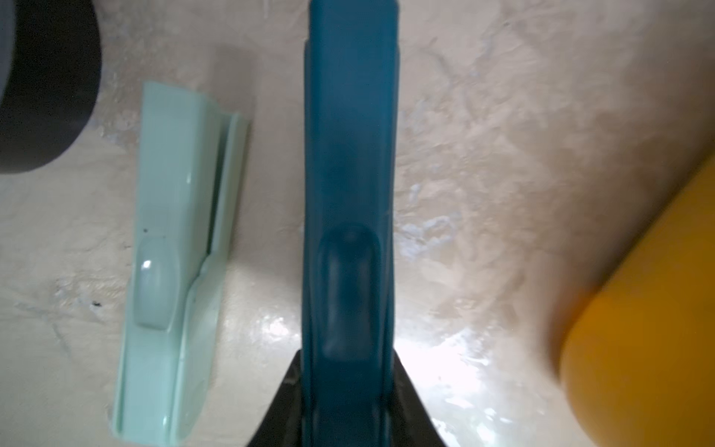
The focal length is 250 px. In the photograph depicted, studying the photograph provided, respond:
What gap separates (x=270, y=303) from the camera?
127mm

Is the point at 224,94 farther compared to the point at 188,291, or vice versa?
the point at 224,94

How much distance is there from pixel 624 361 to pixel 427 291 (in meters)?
0.076

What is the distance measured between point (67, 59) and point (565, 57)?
8.44 inches

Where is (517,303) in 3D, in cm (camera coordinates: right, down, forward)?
(8.7, 4.2, 13.0)

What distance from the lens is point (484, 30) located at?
113 mm

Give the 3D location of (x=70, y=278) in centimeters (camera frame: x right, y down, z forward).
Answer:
(-13.8, 2.8, 12.3)

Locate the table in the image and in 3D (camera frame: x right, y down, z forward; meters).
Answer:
(483, 155), at (0.064, -0.028, 0.120)

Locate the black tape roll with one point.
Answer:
[42,77]

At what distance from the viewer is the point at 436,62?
0.114 m

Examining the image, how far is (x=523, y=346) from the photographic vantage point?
13.4 centimetres

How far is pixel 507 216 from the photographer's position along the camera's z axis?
0.124m

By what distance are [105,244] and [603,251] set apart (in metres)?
0.249

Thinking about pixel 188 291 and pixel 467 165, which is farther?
pixel 467 165

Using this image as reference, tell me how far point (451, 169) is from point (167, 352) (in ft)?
0.459

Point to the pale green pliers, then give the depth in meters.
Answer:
(174, 271), 0.090 meters

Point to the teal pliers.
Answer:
(350, 174)

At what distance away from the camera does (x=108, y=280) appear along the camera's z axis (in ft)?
0.406

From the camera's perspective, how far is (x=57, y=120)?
106 millimetres

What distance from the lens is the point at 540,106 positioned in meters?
0.118
